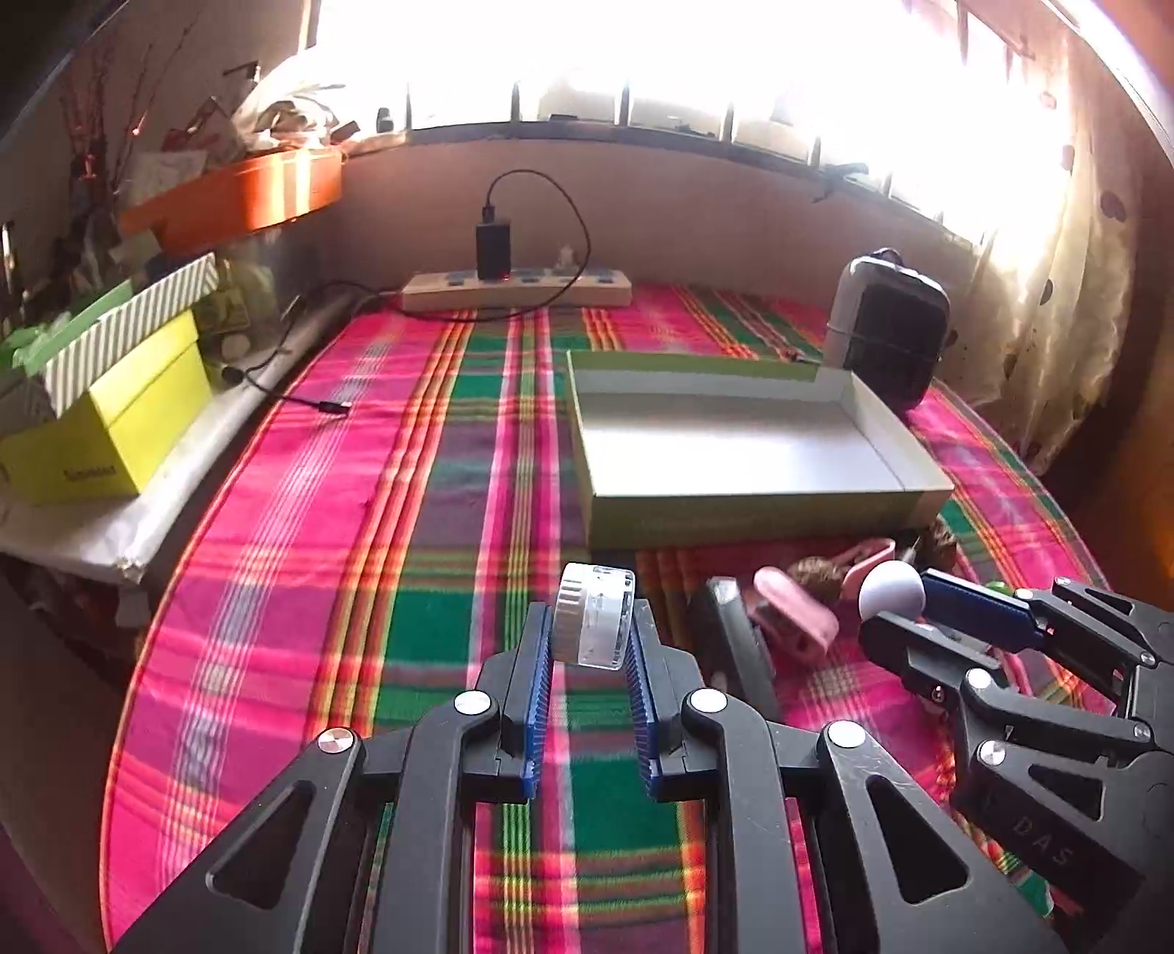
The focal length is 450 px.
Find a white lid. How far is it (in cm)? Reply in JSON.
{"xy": [595, 615], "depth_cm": 10.4}
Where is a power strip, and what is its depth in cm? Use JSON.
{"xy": [518, 288], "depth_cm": 44.2}
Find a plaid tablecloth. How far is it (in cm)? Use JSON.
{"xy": [412, 514], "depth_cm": 22.6}
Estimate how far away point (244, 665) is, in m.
0.150
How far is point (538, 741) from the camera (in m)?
0.076
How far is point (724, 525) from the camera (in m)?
0.212
